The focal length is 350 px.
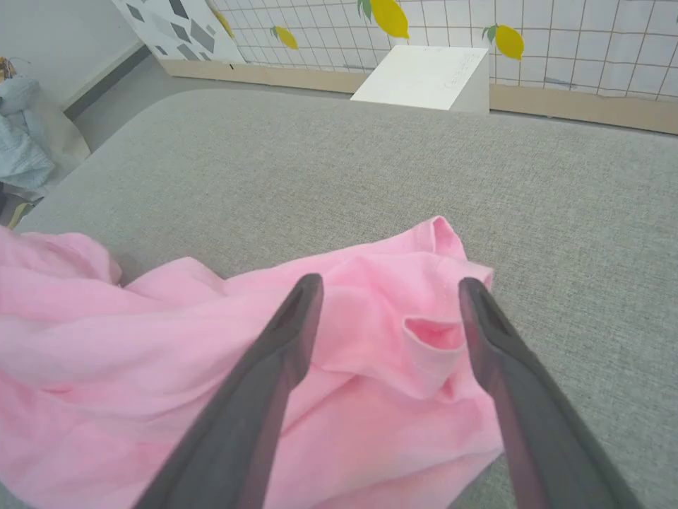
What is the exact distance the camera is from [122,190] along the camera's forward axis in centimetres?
34.2

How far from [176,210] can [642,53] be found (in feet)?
2.159

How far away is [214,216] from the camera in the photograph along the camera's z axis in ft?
0.860

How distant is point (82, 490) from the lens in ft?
0.485

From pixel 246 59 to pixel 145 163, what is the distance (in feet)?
2.751

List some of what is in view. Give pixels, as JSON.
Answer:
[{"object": "folded hem", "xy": [431, 340]}]

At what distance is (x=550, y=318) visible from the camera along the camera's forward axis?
14.0cm

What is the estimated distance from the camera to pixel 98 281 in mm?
201

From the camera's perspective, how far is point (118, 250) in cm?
28.5

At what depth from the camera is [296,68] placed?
943mm

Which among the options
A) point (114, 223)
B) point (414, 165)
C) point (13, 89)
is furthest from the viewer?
point (13, 89)

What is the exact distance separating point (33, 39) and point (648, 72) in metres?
1.932

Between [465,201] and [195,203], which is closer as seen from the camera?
[465,201]

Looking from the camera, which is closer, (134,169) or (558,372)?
(558,372)

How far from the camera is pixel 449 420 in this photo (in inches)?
4.79

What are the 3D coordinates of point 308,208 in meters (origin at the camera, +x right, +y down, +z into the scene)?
(-0.019, -0.030, 0.230)

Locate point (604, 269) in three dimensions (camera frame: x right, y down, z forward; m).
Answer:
(0.118, 0.007, 0.142)

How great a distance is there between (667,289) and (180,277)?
23.9cm
